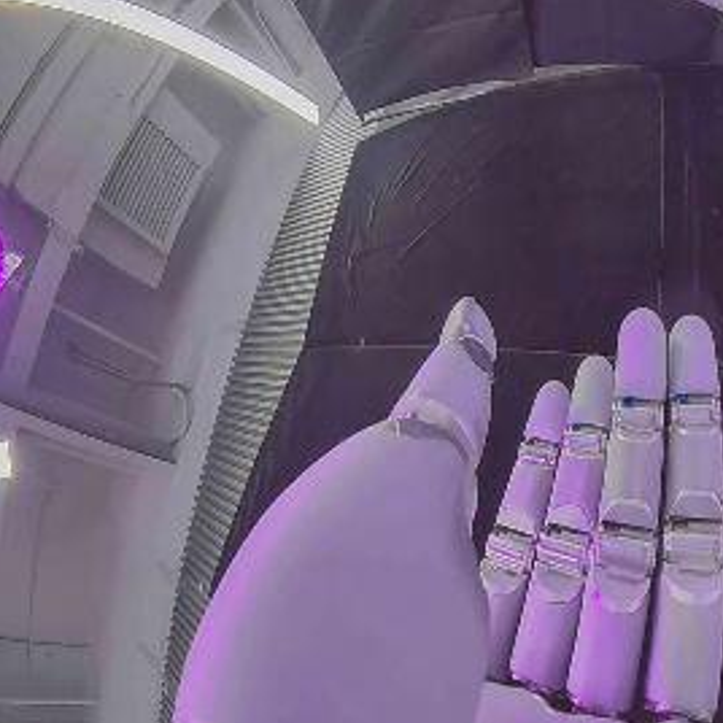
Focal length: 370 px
> How far away does pixel <673, 144> sit from the point where this was shot?
Approximately 0.65 metres.
> How far away does pixel <171, 295> sit from the point where this was shot?
Approximately 2.07 metres.
> How far away does pixel <656, 130> sit from the point where this was shot?
Approximately 0.69 metres.
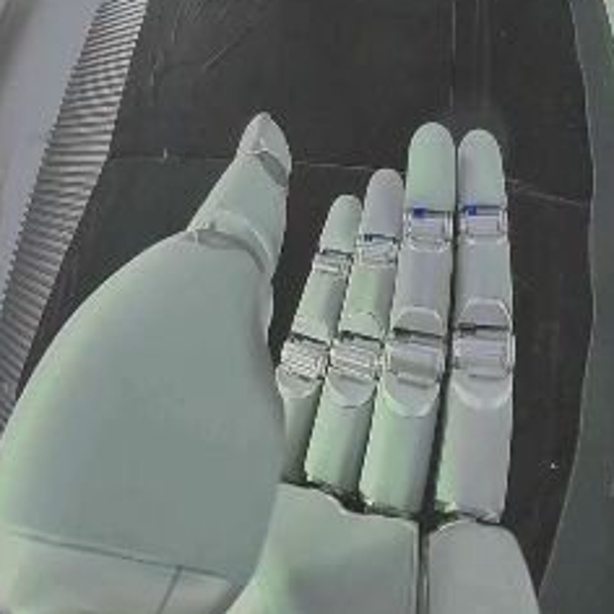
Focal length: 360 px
> How far away does pixel <19, 362> sit from the point where this was shot?
Approximately 1.01 metres.
> How far away does pixel <9, 115> sit from the point where this was shot?
Approximately 1.28 metres.
> How far away does pixel <305, 162> sit from the point where this was shot?
Approximately 0.78 metres.
